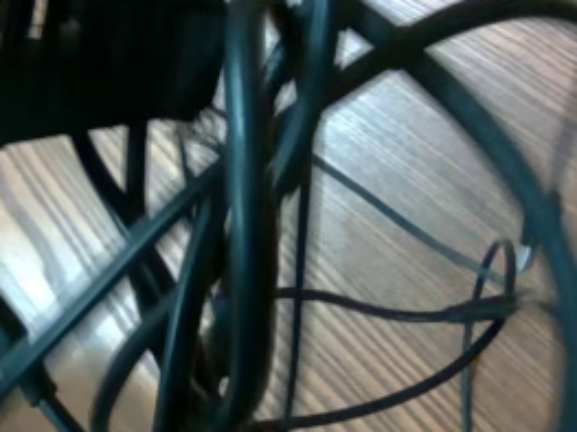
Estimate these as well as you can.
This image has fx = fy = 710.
Prompt: depth of the surface at (380,110)
Response: 38.4 centimetres.

Prompt: depth of the surface at (148,371)
Response: 39.9 centimetres.

Prompt: depth of the surface at (542,62)
Response: 36.2 centimetres.

Prompt: depth of the surface at (444,213)
Response: 36.2 centimetres.

Prompt: depth of the surface at (29,189)
Response: 45.7 centimetres.

Prompt: depth of the surface at (317,189)
Response: 38.7 centimetres.

Prompt: Distance between the surface at (317,189) and the surface at (148,371) please
Response: 14.0 centimetres.

Prompt: I'm checking: the surface at (27,145) further than 80 centimetres from the camera? Reply YES or NO.
Response: NO.

